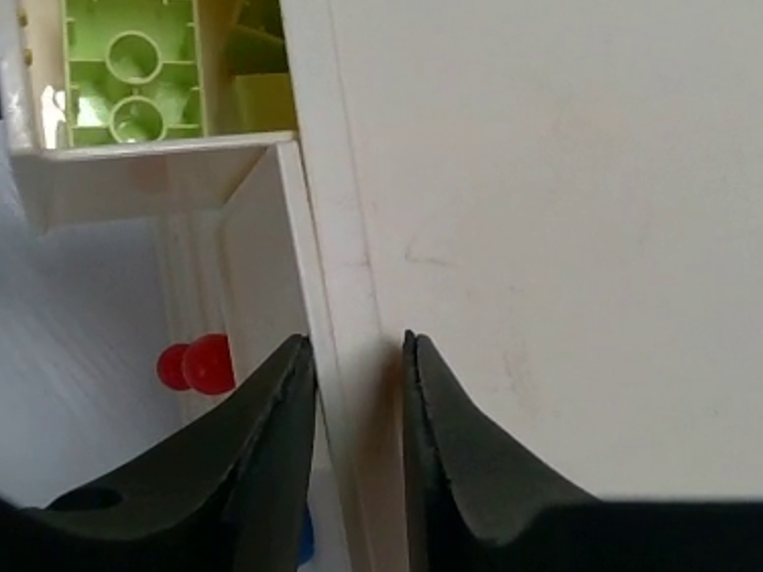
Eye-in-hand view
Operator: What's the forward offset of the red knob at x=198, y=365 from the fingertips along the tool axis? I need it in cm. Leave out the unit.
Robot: 4.7
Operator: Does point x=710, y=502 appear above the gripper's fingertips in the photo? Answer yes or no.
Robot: No.
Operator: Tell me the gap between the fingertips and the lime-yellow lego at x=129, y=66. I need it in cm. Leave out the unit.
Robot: 8.3
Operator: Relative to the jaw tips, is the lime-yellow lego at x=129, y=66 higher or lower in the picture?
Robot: Higher.
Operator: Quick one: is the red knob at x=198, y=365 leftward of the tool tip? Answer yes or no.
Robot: Yes.
